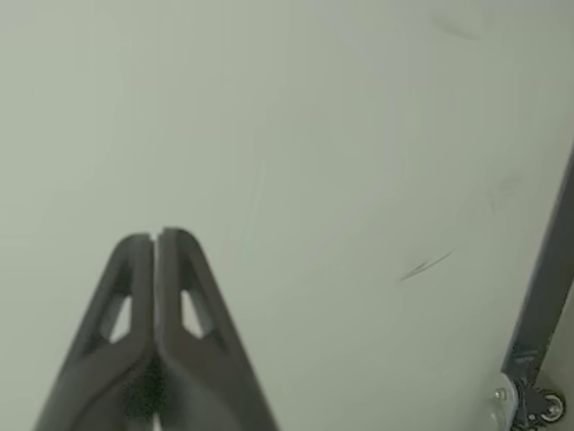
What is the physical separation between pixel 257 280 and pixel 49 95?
0.287 m

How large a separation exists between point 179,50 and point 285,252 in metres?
0.238

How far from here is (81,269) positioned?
0.645 meters

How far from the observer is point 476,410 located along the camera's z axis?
0.907 m

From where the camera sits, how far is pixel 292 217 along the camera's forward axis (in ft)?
2.208

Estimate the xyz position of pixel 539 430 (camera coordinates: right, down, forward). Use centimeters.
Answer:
(29.0, 25.3, 88.9)

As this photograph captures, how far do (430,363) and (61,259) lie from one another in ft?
1.446

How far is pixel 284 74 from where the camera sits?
1.921ft

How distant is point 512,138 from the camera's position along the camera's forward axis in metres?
0.682

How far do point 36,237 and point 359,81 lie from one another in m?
0.318

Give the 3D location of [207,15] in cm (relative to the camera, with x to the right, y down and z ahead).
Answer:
(-6.1, -15.6, 53.9)

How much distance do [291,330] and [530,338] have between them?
27.3cm

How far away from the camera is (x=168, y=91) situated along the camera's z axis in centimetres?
56.7

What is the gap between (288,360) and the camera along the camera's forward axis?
786 millimetres

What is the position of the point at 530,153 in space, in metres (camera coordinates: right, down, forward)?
(0.217, -0.056, 0.697)

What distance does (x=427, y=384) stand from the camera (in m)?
0.860

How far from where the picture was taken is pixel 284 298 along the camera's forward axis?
0.732 meters
